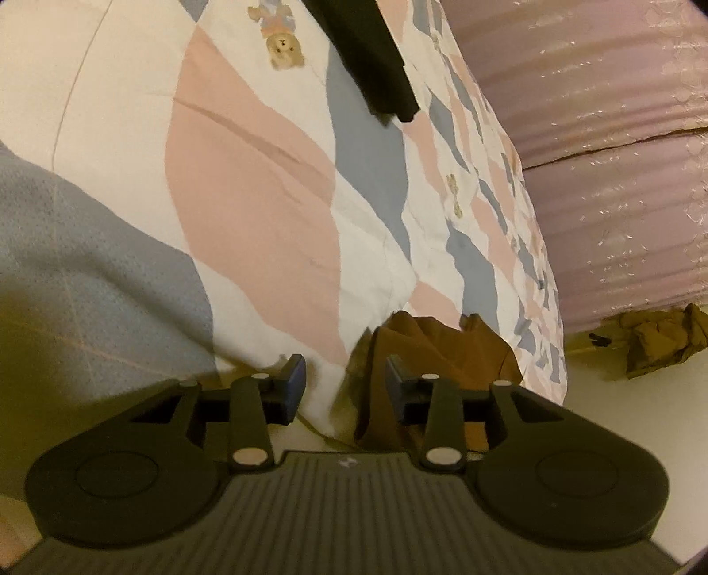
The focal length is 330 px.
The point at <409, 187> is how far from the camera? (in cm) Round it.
roughly 32cm
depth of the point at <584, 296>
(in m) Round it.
roughly 1.74m
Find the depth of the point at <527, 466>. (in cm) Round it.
roughly 5cm
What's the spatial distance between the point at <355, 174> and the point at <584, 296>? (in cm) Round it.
roughly 214cm
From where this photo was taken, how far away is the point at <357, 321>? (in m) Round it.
roughly 0.23m
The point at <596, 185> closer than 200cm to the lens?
yes
